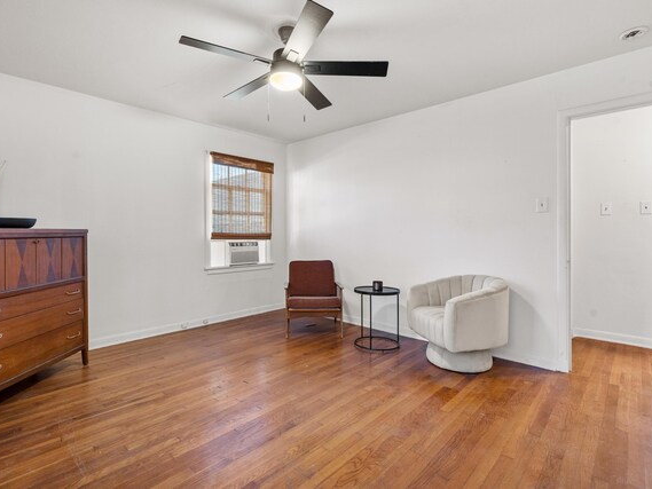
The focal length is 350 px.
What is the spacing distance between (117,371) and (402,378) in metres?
2.45

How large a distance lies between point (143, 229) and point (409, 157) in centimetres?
319

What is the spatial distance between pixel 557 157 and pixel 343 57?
203cm

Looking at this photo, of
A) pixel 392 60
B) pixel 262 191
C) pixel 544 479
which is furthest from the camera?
pixel 262 191

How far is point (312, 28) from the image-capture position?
6.58 ft

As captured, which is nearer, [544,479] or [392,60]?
[544,479]

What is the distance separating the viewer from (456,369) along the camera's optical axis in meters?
3.03

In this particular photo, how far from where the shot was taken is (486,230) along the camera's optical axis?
3.51 m

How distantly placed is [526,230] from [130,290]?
4.13 metres

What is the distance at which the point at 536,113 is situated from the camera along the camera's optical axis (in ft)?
10.5

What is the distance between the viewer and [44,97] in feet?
10.7

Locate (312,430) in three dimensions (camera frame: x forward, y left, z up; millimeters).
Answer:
(2135, 85, -1133)

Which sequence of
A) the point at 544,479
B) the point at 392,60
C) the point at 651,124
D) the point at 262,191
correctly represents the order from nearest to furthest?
the point at 544,479
the point at 392,60
the point at 651,124
the point at 262,191

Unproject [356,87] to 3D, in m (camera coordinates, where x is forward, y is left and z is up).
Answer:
(3.37, -0.30, 1.51)

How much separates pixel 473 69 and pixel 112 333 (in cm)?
439

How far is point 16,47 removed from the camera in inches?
103

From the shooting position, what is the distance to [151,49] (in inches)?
105

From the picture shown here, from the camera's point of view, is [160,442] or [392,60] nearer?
[160,442]

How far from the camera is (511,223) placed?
335 centimetres

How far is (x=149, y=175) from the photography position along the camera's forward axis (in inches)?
159

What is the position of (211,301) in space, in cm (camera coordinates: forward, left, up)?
(464, 153, -76)

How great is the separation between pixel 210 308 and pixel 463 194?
11.2 ft
